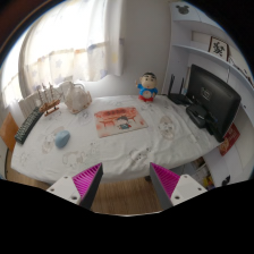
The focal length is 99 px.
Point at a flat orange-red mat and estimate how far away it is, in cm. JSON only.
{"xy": [117, 120], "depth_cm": 53.8}
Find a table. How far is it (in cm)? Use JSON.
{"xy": [113, 153], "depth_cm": 39.5}
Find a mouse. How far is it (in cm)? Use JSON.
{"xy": [63, 140], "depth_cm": 37.7}
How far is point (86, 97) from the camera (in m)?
0.60
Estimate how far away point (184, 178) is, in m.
0.09
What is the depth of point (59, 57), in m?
0.52
